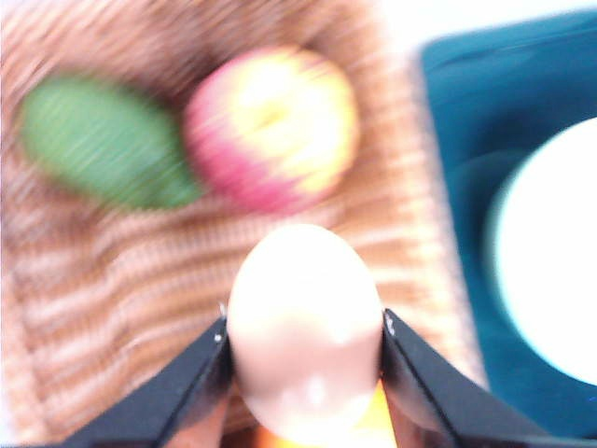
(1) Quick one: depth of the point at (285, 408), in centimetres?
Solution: 10.3 cm.
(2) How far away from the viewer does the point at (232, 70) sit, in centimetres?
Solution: 18.1 cm.
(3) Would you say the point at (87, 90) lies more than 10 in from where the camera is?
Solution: No.
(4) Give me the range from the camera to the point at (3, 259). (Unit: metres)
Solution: 0.184 m.
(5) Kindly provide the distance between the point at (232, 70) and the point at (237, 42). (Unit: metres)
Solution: 0.042 m.
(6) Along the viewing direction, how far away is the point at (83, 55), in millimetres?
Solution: 198 mm.
